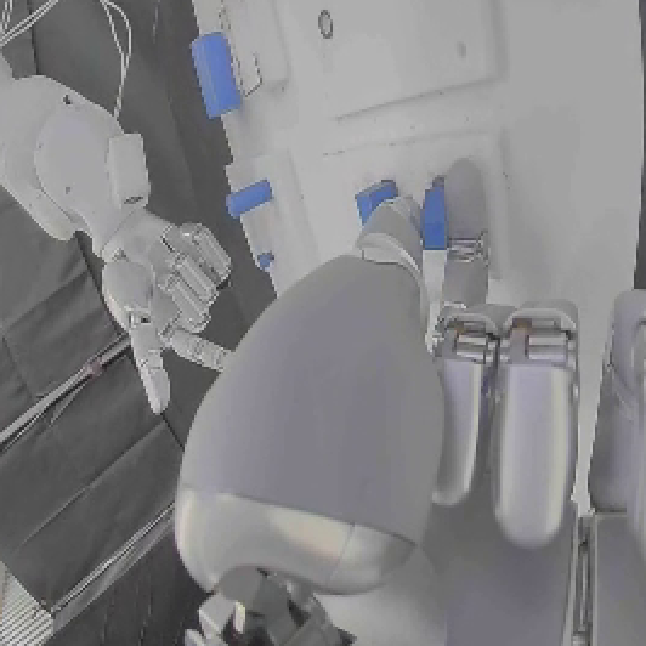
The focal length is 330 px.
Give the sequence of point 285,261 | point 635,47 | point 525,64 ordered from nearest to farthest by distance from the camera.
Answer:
point 635,47 < point 525,64 < point 285,261

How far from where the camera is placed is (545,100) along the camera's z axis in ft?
0.264

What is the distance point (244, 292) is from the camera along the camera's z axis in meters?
0.651

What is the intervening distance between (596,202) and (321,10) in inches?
5.79

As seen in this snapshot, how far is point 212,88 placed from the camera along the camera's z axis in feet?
0.852

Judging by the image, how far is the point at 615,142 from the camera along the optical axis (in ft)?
0.218

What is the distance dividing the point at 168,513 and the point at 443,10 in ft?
4.845

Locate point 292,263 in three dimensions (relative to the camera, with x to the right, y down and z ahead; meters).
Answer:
(-0.028, -0.043, 0.301)

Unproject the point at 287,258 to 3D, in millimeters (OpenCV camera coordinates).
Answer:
(-34, -48, 307)

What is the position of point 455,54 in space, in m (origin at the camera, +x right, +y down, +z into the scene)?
(0.044, -0.076, 0.094)

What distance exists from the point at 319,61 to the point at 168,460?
1.368 metres

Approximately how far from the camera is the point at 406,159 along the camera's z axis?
138mm

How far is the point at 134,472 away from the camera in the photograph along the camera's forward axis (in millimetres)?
1172

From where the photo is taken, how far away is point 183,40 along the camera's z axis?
15.86 inches

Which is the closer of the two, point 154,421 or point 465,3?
point 465,3

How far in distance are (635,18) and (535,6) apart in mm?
32

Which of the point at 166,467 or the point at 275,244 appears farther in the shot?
the point at 166,467

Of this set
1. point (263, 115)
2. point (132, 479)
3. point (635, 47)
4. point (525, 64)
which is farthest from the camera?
point (132, 479)

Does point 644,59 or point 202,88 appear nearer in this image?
point 644,59

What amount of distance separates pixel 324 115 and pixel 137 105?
972 millimetres

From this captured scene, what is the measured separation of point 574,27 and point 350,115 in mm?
123

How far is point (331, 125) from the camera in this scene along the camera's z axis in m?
0.187

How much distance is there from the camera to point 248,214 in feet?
1.159
